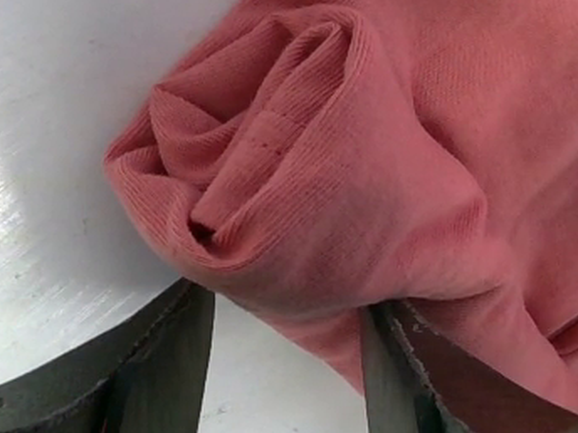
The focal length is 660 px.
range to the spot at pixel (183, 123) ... 11.8 cm
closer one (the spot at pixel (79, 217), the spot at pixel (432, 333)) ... the spot at pixel (432, 333)
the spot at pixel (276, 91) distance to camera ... 11.2 cm
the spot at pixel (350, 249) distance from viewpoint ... 11.5 cm
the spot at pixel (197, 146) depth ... 11.6 cm
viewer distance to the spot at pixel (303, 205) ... 10.7 cm
